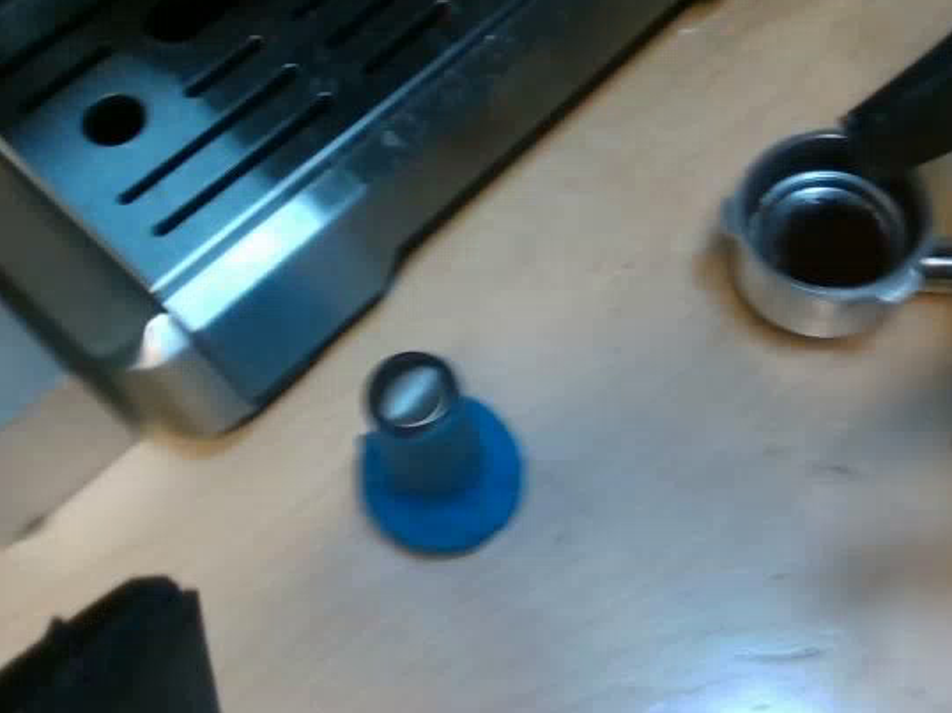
Question: how wide the blue tamper at <441, 459> is? In m, please. Round it.
Answer: 0.05 metres

Question: Tell me the distance between the camera and the blue tamper at <441, 459>. In m, please. Round it.
Answer: 0.29 metres

